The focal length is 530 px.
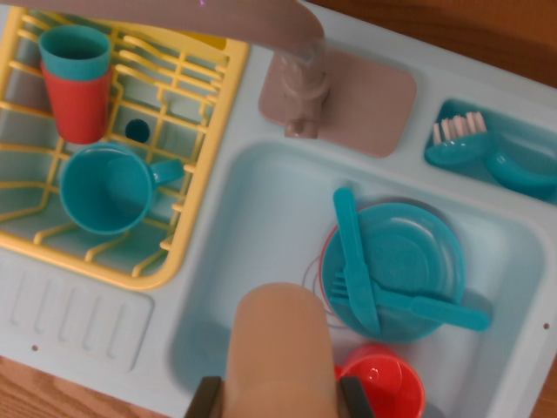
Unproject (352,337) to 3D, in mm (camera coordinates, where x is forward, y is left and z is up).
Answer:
(390, -52, -90)

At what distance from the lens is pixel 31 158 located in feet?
1.233

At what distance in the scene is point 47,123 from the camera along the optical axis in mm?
376

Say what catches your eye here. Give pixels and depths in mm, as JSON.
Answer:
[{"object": "pale blue sink", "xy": [252, 200], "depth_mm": 387}, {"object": "teal plate", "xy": [409, 261], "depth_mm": 379}, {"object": "red cup", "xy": [383, 382], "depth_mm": 385}, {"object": "detergent", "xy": [284, 340], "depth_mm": 138}, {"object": "teal mug", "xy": [109, 187], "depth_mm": 387}, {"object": "teal brush", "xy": [487, 148], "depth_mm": 310}]

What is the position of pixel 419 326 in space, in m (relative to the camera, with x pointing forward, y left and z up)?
(0.379, -0.098, -0.079)

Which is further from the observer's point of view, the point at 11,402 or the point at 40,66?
the point at 11,402

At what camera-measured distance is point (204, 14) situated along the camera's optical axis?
15.9 cm

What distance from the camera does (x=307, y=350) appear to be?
0.135 metres

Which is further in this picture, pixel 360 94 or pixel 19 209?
pixel 19 209

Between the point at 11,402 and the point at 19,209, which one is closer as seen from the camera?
the point at 19,209

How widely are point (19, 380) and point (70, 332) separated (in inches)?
6.49

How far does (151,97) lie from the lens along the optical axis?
0.386 meters

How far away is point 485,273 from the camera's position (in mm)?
384

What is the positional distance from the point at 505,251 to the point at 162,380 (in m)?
0.249

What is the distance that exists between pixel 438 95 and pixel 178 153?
18.5 centimetres

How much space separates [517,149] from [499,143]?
0.142 feet

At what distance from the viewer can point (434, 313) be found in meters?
0.370

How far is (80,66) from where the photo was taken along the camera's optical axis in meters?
0.320
